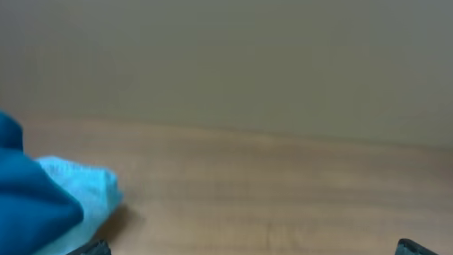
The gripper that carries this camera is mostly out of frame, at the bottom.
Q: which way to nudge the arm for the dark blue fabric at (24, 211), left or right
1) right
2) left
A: 2)
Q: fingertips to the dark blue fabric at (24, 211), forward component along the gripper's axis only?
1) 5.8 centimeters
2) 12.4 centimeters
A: 2)
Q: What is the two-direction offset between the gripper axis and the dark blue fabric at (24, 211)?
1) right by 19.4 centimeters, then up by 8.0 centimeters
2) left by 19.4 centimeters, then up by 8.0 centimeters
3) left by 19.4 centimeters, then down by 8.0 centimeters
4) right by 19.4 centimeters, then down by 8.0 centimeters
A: 3)
